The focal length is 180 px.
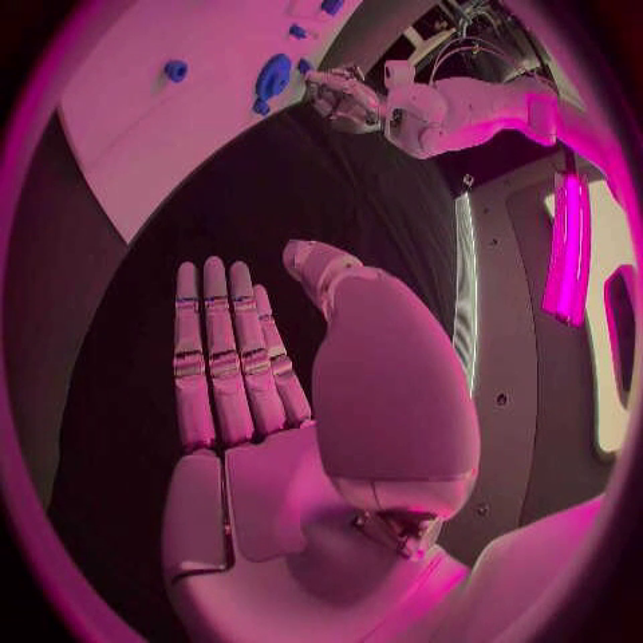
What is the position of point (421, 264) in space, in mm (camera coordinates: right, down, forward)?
(754, -321, 1164)

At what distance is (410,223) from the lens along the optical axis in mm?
1099

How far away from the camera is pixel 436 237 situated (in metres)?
1.38

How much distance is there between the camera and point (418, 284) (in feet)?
3.68

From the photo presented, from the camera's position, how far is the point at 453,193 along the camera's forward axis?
2.01 metres

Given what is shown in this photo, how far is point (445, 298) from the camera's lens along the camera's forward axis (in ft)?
4.77

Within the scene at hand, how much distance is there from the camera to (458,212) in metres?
1.92

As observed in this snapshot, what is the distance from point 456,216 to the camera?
193.9 cm

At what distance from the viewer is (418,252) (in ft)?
3.75

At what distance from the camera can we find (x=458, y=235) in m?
1.84
